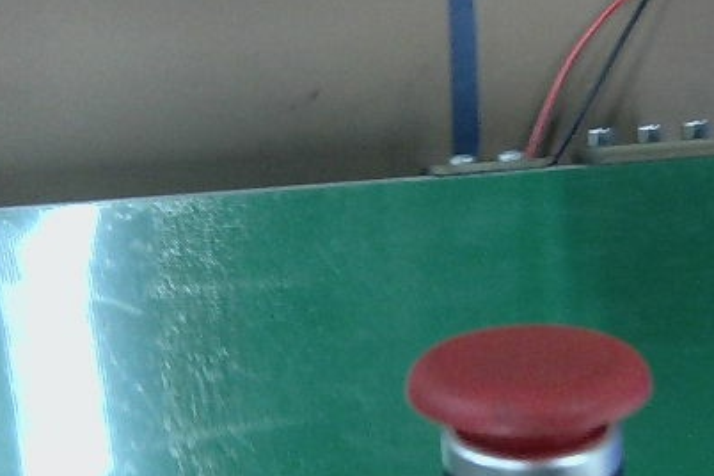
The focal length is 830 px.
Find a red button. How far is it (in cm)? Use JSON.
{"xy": [526, 393], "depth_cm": 13.3}
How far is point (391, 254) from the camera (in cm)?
24.4
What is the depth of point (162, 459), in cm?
24.9
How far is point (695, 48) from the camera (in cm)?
30.6
